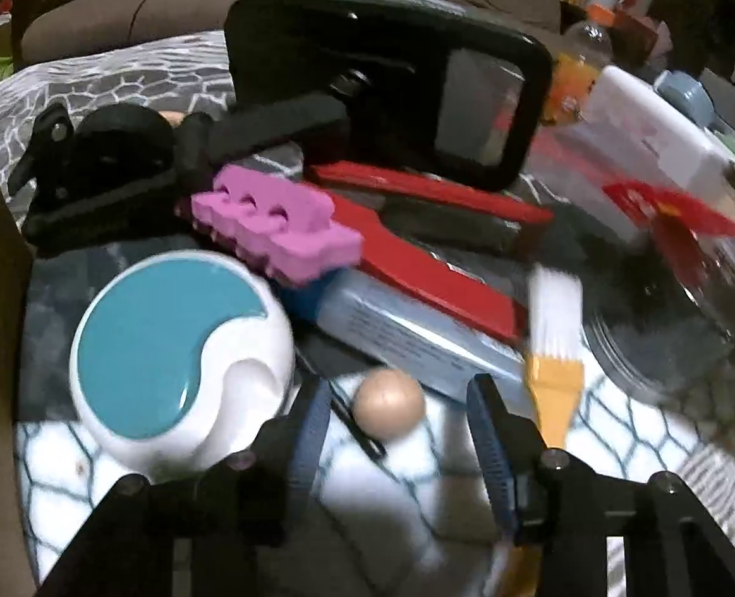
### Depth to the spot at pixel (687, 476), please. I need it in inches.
about 5.0 inches

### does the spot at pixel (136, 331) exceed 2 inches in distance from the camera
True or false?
true

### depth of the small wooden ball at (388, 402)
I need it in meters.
about 0.119 meters

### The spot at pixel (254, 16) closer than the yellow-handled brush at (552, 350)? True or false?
false

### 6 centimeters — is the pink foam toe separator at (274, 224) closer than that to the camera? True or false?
false

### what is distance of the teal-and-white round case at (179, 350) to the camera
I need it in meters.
about 0.110 meters

